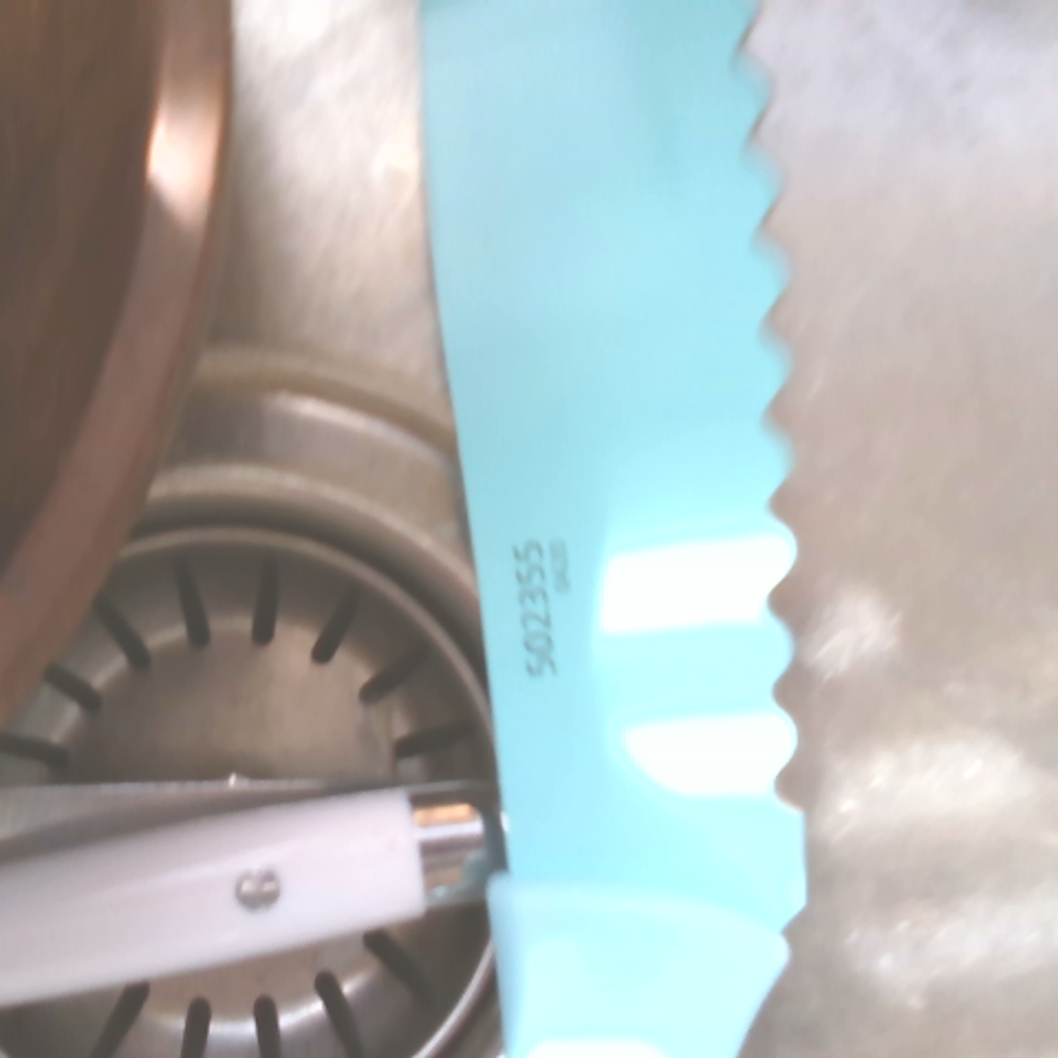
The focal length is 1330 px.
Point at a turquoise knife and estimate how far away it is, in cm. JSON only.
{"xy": [616, 441], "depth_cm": 18.0}
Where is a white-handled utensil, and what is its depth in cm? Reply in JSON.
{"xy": [128, 904], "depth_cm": 15.9}
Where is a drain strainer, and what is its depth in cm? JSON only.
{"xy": [283, 642], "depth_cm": 19.0}
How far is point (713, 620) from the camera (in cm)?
17.8
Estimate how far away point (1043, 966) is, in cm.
17.5
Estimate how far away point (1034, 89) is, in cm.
17.6
